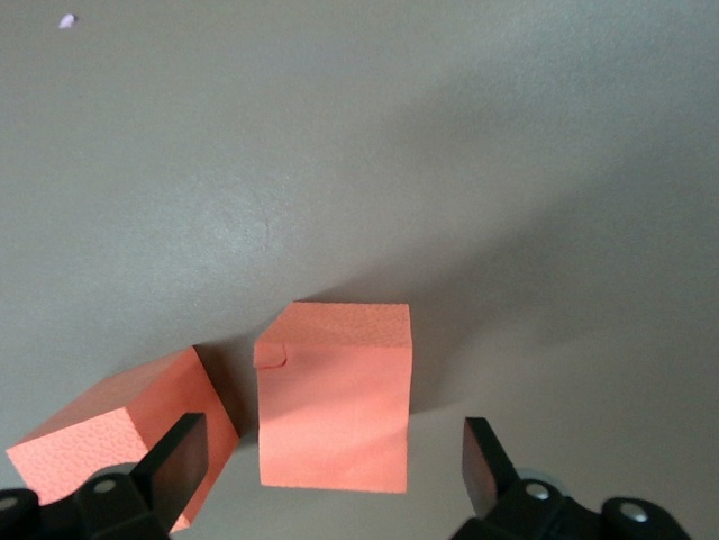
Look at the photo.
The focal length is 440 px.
Q1. Can you tell whether the orange block near 333,362 is broader than 10cm? Yes or no?
A1. No

Q2. I want to know how far the orange block near 333,362 is from the camera. In centimetres, please. Digits only.
A2. 16.2

